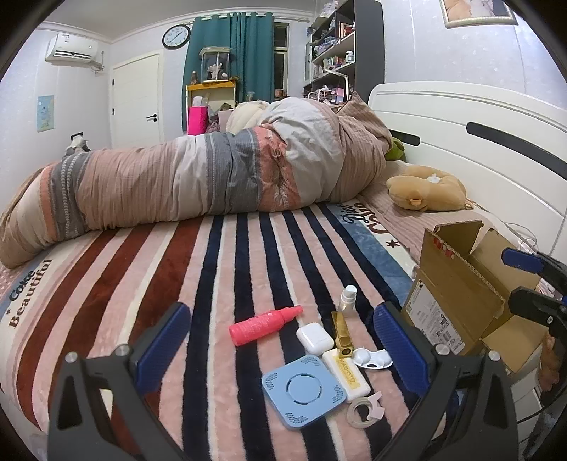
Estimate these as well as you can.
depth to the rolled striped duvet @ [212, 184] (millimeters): 552
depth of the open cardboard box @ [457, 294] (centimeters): 18.8
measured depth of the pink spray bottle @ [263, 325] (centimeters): 29.1
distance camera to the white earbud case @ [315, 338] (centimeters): 28.4
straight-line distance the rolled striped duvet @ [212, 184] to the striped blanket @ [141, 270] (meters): 0.289
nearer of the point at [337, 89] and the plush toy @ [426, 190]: plush toy @ [426, 190]
